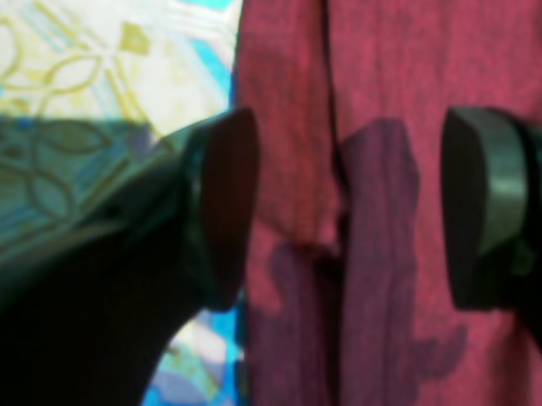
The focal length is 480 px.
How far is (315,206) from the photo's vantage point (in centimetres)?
13.2

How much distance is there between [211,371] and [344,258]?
44 mm

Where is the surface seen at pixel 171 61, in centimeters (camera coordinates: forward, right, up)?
(12.6, -2.5, 3.6)

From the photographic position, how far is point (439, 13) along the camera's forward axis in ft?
0.453

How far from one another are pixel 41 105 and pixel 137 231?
0.059 m

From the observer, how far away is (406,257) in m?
0.137

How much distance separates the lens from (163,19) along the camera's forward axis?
125mm

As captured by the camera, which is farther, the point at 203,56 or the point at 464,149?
the point at 203,56

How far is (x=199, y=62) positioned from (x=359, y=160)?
0.050 metres

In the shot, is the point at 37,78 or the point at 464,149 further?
the point at 37,78

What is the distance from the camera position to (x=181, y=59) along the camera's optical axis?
12.7 cm

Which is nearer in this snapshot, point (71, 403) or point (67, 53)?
point (71, 403)

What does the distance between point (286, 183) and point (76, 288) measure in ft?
0.228

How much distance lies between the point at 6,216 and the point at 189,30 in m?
0.061

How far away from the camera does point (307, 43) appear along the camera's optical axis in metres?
0.132

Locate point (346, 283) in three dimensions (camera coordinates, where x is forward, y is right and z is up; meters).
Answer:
(0.133, 0.021, -0.022)

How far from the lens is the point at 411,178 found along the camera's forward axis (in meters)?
0.137

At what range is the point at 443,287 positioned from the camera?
14.0 centimetres

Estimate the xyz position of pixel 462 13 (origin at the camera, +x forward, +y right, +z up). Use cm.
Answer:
(14.0, 6.1, 6.0)

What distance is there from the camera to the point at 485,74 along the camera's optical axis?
5.61 inches

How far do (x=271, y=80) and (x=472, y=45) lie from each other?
0.220ft
